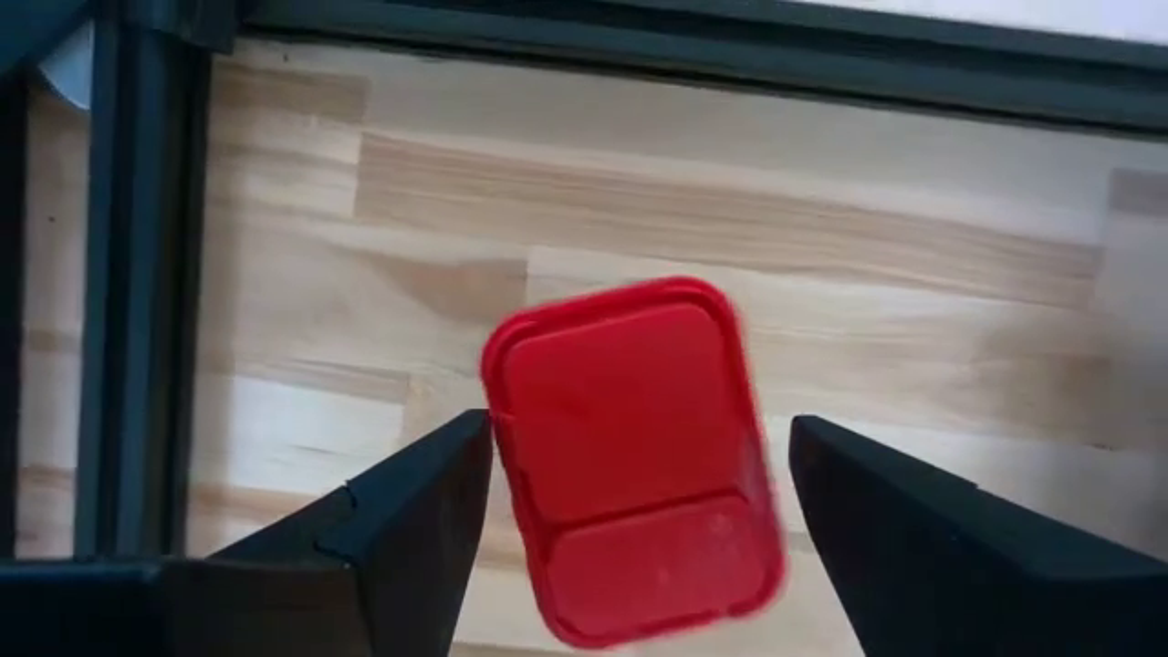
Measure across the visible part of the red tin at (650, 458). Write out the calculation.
Real size ≈ 4.7 cm
Edge pixels: (509, 492), (761, 432)
Size in the image = sqrt((761 - 509)^2 + (492 - 432)^2) = 259 px
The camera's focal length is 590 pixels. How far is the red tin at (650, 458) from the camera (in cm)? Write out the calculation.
Distance from the camera = focal length * real size / size in the image = 590 * 4.7 / 259 = 10.7 cm
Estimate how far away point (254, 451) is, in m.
0.188
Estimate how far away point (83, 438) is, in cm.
16.9
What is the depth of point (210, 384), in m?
0.186
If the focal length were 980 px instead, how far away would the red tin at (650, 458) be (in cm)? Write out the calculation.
Distance from the camera = focal length * real size / size in the image = 980 * 4.7 / 259 = 17.8 cm
